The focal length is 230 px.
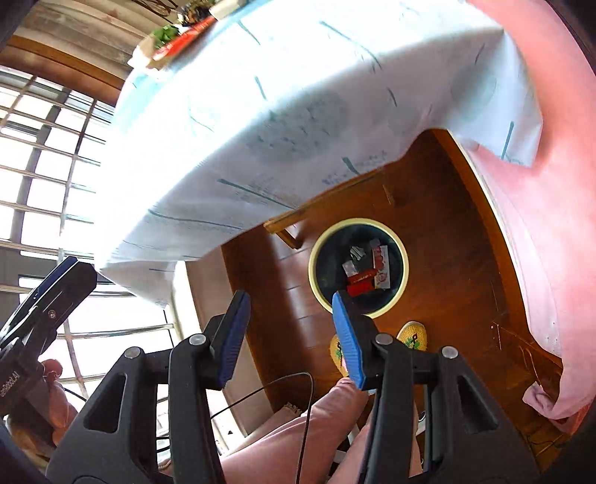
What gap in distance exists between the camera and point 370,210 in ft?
2.43

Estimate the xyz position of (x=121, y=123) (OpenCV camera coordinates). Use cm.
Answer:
(-36.1, -23.3, 34.6)

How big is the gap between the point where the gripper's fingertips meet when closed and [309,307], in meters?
0.72

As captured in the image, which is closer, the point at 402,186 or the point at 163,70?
the point at 163,70

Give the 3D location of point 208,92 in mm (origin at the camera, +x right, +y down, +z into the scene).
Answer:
(-86, -144, 192)

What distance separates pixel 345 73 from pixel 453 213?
686 millimetres

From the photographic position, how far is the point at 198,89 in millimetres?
204

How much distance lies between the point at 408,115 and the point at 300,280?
737 mm

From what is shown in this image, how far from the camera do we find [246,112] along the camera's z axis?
159 millimetres

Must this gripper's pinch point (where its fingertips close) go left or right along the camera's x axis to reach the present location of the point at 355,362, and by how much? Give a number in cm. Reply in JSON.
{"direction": "right", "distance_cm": 2.2}

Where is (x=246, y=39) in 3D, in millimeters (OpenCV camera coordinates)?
(-52, -218, 185)

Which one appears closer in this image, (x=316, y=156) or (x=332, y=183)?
(x=316, y=156)

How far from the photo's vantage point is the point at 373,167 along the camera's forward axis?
242mm

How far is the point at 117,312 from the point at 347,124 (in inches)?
28.79

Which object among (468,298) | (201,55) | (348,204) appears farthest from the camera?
(348,204)

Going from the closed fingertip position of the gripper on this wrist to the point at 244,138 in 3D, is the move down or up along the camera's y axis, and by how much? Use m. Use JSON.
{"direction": "up", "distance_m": 0.108}

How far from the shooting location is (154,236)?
0.25 meters

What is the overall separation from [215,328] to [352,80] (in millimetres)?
166

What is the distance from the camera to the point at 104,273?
0.31 m

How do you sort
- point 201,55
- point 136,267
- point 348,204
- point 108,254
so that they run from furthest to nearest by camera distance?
point 348,204 > point 136,267 > point 108,254 > point 201,55

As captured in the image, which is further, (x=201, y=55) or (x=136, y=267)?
(x=136, y=267)

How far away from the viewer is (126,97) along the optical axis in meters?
0.39

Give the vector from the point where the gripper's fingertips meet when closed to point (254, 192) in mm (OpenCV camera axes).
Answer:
(-39, -77, 96)

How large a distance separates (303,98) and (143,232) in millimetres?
229

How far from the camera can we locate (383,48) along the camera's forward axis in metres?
0.11

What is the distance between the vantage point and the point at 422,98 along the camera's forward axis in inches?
5.51

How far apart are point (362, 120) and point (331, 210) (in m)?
0.66
